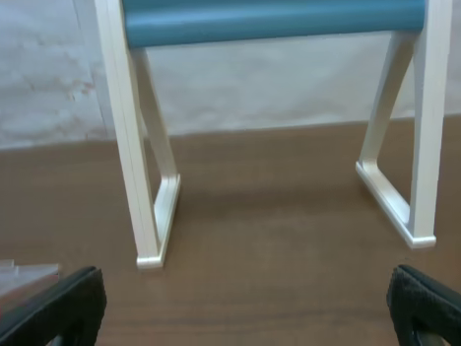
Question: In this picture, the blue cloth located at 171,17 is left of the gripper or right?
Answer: Left

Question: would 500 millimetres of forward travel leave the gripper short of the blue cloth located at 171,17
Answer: No

